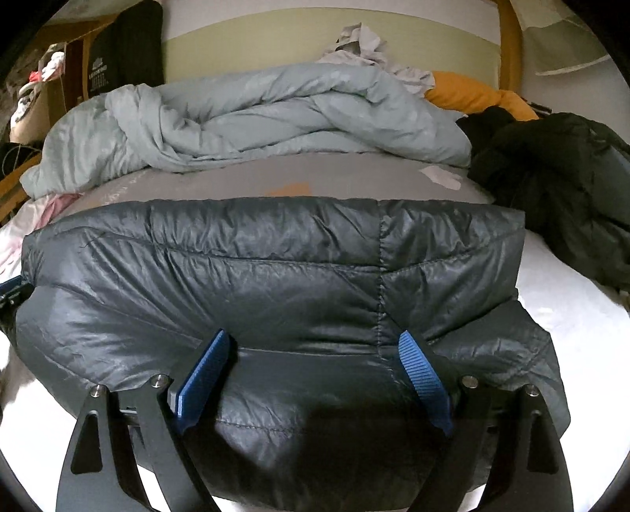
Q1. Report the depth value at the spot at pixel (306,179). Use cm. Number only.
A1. 40.9

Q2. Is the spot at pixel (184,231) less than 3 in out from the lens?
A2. Nope.

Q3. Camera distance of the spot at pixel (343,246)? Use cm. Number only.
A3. 10.2

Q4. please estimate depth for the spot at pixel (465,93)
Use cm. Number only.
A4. 52.5

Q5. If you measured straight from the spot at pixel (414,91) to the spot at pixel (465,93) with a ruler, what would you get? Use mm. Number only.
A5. 196

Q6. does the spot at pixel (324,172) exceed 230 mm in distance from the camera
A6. Yep.

